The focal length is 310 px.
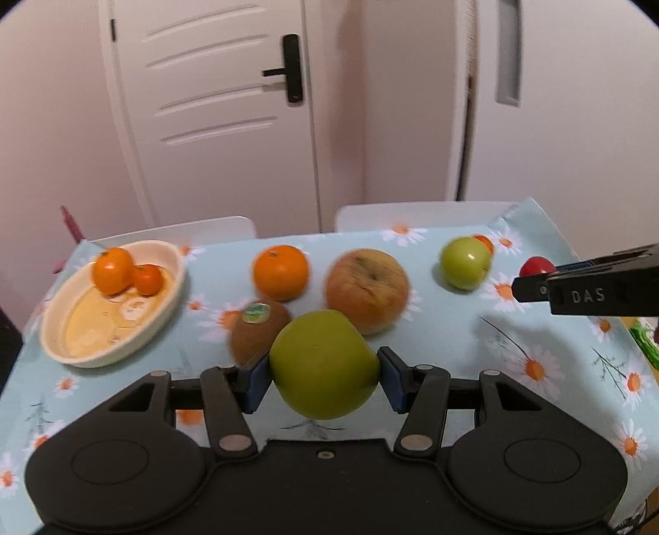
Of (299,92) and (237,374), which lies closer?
(237,374)

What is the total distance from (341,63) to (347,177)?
483 mm

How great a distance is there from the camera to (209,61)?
87.2 centimetres

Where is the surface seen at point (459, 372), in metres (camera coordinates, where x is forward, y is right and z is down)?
(0.229, 0.109, 0.072)

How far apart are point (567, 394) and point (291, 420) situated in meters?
0.234

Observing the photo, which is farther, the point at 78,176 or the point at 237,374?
the point at 78,176

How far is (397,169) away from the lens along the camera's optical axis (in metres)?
0.715

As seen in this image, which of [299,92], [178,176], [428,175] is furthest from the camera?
[178,176]

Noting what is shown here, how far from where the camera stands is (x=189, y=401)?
92 mm

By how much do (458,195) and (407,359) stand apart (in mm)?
339

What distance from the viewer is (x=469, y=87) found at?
1.122ft

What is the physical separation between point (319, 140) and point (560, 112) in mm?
928

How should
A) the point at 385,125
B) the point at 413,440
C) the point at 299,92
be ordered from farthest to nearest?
the point at 299,92 → the point at 385,125 → the point at 413,440

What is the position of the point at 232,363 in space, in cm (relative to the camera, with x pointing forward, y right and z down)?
(25.0, -8.0, 6.8)

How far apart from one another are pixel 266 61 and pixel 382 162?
600 millimetres

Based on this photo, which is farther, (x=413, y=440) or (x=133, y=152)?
(x=133, y=152)

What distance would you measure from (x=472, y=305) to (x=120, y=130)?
139.9 centimetres

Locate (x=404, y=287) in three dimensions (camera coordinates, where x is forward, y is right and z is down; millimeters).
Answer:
(242, 63, 2)

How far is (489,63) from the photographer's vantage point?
30.7 cm

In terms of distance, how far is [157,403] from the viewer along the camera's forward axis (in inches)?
2.93

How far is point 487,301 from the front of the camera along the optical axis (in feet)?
0.946

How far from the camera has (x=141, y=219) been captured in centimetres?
123.4

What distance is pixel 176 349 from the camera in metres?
0.262
